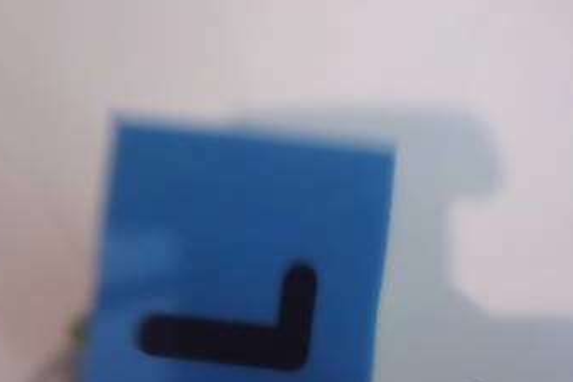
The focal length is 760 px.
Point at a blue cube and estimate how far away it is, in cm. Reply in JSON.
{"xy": [245, 239], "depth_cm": 12.4}
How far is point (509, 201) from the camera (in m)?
0.223
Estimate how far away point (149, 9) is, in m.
0.243
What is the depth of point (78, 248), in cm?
22.9
